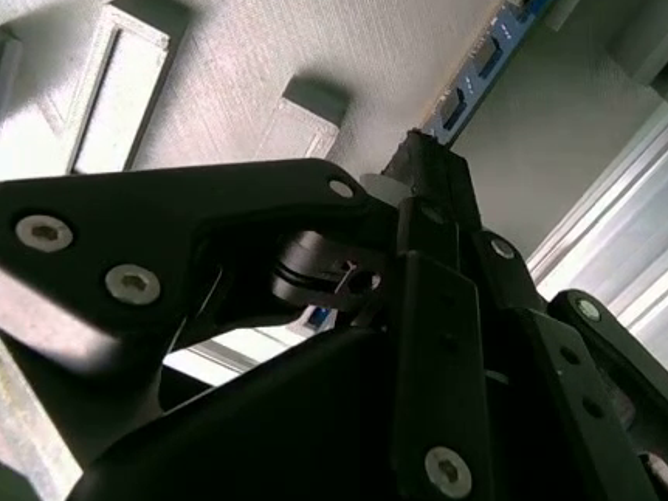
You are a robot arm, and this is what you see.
From this vantage point, how far off is the spot at pixel (50, 295) in centimetres? Reply in plain English.
Depth: 7.1 cm.
From this vantage point, how far off is the spot at pixel (433, 217) in centimetres? Reply in plain English.
Depth: 12.2 cm.
From this vantage point, how far off is the spot at pixel (278, 69) in centimetres? Reply in plain English.
Depth: 16.4 cm.
From this vantage point, how far off is the spot at pixel (428, 405) in centimetres? Reply in plain English.
Depth: 7.5 cm.
From this vantage point, how far off is the spot at pixel (400, 5) in centimetres? Reply in plain English.
Depth: 15.1 cm.
